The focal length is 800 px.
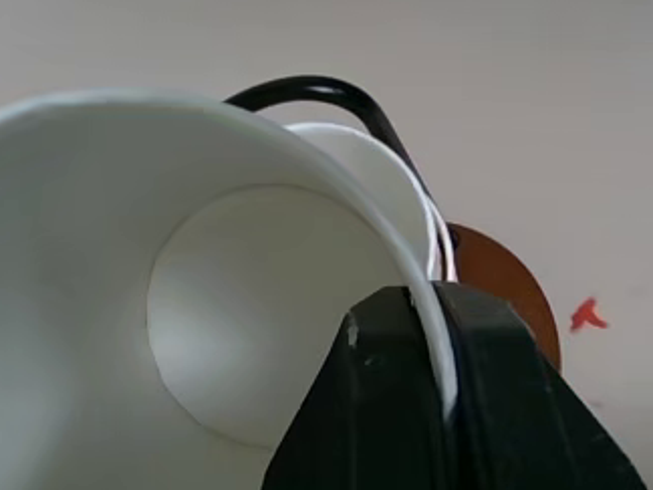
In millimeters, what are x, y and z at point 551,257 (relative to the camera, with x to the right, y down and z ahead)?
(78, 4, 276)

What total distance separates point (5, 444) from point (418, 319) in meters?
0.07

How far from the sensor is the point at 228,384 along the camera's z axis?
0.502 feet

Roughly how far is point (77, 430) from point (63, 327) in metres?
0.02

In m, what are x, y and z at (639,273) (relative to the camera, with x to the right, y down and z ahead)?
(0.105, 0.009, 0.264)

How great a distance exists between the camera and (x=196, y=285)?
0.15 metres

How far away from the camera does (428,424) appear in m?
0.07

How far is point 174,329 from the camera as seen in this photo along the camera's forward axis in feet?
0.49

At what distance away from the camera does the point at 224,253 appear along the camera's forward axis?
5.70 inches

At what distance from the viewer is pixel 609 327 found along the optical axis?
0.859ft

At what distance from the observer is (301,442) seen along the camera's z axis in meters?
0.07

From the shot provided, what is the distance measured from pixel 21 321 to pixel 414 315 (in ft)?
0.22

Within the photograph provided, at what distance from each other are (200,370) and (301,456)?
91 mm

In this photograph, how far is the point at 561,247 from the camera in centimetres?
27.6

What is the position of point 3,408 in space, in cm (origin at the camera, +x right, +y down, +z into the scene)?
(-4.5, 2.3, 11.2)

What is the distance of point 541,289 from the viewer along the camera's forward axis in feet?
0.88

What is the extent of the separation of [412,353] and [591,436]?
17mm

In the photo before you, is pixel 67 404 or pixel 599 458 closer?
pixel 599 458
